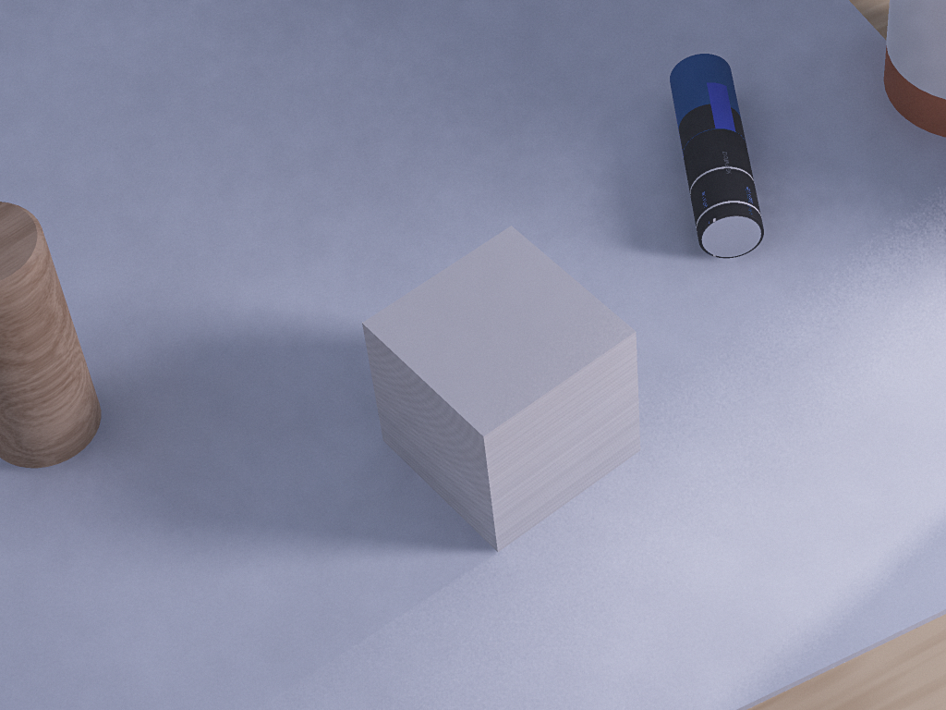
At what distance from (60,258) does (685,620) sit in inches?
8.57

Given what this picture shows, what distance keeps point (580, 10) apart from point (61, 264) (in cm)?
18.0

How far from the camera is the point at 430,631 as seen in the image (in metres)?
0.575

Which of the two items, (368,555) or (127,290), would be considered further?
(127,290)

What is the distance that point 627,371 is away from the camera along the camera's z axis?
577 millimetres

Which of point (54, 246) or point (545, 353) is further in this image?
point (54, 246)

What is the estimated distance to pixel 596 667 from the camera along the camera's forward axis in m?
0.564

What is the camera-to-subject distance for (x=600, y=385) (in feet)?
1.878

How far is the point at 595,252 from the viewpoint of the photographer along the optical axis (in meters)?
0.651

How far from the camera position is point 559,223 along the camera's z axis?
25.96 inches

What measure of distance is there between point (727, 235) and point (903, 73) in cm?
7.7

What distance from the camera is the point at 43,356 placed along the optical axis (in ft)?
1.924

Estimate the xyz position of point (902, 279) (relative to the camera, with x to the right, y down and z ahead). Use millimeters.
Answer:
(118, -21, 636)

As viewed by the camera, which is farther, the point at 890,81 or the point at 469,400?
the point at 890,81

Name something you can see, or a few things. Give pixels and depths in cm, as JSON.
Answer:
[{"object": "battery", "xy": [716, 156], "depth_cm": 64.6}]

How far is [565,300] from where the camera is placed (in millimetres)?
576

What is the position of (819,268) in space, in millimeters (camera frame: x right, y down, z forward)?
(96, -24, 641)

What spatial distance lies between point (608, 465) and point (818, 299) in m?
0.082
